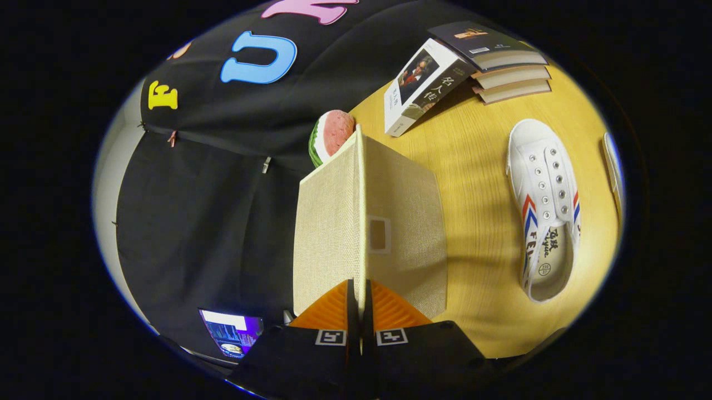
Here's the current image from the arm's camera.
Could you estimate how far the wooden table at (478, 166) is from the camera?
around 234 millimeters
Now find how far the watermelon-slice toy at (331, 136) is from the wooden table at (478, 166).
around 405 millimeters
How far away does the watermelon-slice toy at (331, 136) sit from the point where this was shot?
around 491 millimeters
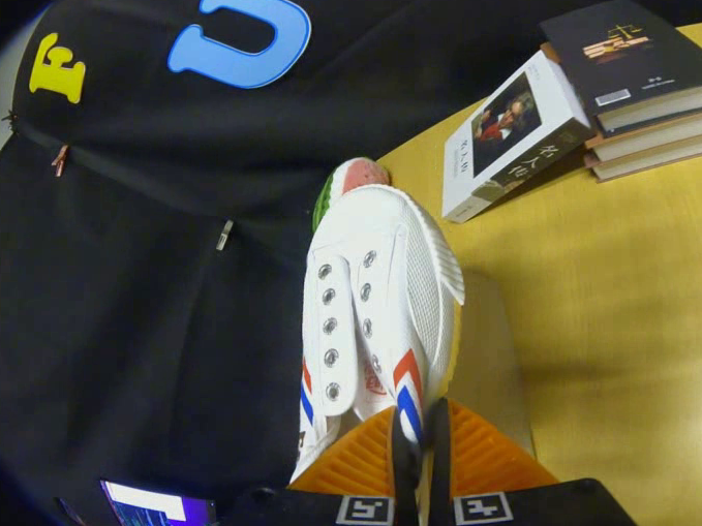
Could you estimate how far the white-covered book at (512, 137) is from the camera?
around 347 millimeters
Now find how far the white-covered book at (512, 137) is from the white canvas shoe at (374, 299).
around 325 millimeters
How far away does pixel (339, 333) sit from the point where this was shot?
around 158 millimeters
